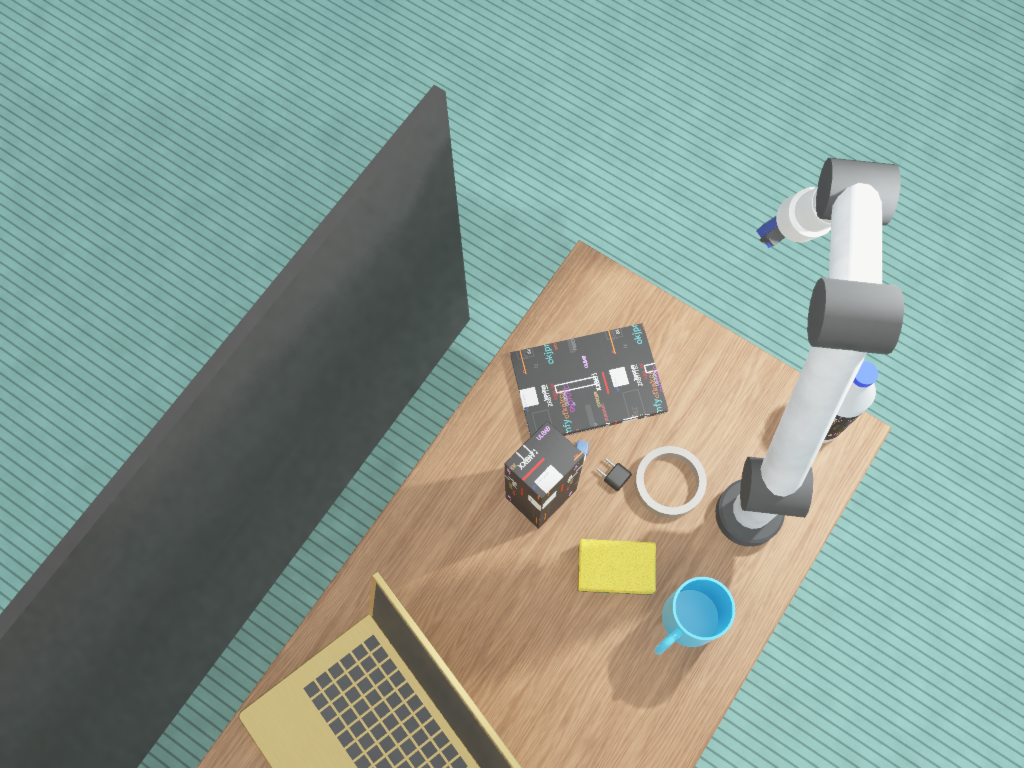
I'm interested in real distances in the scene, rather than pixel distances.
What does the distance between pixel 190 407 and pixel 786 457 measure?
72.7 cm

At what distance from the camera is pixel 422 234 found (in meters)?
1.693

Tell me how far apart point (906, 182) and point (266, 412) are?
1.568m

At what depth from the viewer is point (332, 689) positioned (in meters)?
1.348

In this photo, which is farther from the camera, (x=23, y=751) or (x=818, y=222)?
(x=23, y=751)

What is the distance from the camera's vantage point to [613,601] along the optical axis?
4.580 ft

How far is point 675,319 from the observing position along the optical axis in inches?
60.12

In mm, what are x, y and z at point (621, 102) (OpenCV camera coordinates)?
(253, -651, 2418)

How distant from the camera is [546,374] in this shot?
1.484 metres

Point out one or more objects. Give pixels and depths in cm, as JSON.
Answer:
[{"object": "mug", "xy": [697, 613], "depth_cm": 138.7}, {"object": "plug", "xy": [616, 475], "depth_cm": 143.5}]

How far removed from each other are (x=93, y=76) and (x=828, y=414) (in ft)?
6.624

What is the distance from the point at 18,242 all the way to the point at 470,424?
1.373m

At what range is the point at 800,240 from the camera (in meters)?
1.341

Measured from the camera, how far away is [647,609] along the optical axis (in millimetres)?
1392

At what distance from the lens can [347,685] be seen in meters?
1.349

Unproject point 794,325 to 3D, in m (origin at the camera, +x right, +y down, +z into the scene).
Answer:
(0.605, -0.125, 2.237)

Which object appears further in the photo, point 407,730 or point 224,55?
point 224,55

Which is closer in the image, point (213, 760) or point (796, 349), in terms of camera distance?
point (213, 760)
